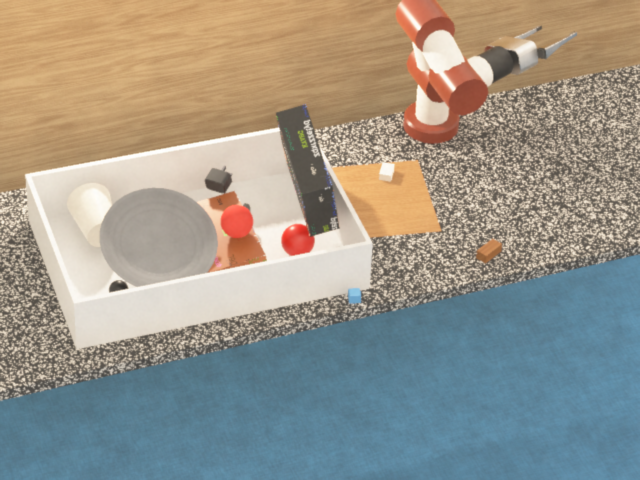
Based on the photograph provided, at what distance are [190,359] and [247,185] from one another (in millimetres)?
733

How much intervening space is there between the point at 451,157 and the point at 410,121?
4.80 inches

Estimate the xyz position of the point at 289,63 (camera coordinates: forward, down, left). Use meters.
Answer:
(4.904, -0.398, 0.069)

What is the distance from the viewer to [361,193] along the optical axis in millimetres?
4559

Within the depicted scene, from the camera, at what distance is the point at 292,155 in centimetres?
426.7

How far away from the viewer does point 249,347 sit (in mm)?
5196

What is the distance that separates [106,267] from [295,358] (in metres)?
0.928

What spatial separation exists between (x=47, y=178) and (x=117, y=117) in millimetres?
469

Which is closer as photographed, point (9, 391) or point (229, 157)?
point (9, 391)

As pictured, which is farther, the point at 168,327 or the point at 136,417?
the point at 136,417

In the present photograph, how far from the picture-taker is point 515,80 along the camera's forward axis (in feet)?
17.014

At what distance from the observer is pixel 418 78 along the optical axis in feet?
15.147

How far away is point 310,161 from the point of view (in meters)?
4.256

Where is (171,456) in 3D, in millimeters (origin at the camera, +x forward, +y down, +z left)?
(4919, 490, 336)

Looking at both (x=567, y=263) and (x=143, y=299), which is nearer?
(x=143, y=299)

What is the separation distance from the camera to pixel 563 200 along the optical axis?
4566 mm

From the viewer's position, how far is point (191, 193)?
4.536 meters

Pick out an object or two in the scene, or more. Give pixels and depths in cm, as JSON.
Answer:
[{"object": "plate", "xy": [157, 237], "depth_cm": 428.9}, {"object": "plug", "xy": [218, 180], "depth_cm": 439.5}]
